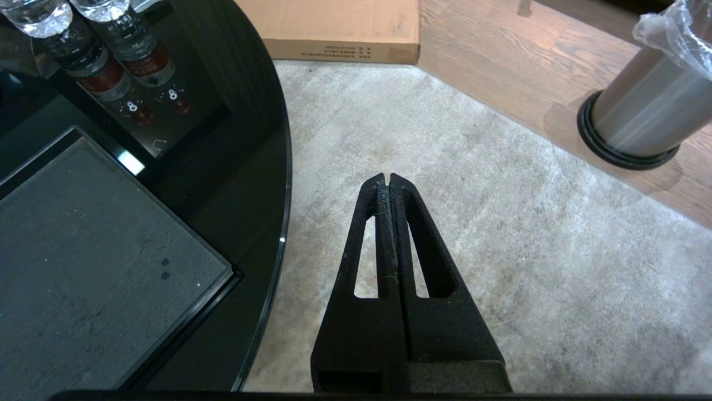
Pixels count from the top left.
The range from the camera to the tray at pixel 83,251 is 33.2 cm.
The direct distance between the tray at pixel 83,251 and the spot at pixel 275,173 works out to 18.9 cm.
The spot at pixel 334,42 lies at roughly 94.2 cm from the camera.
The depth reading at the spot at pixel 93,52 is 44.5 cm.
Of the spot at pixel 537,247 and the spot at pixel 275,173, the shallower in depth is the spot at pixel 275,173.
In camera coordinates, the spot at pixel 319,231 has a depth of 80.6 cm.
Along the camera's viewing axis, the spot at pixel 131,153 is 37.6 cm out.
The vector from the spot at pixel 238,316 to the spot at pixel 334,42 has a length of 82.1 cm.
